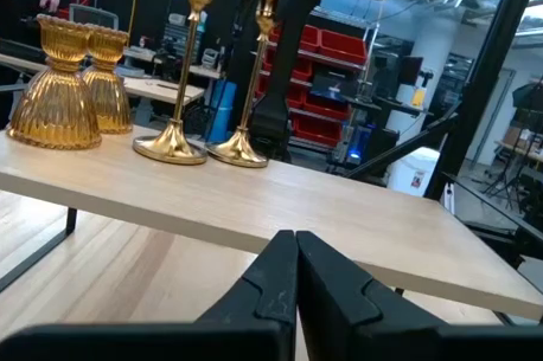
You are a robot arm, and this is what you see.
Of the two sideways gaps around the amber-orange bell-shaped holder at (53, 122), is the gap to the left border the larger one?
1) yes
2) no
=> 2)
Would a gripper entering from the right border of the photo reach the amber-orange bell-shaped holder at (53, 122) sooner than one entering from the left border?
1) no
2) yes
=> 1)
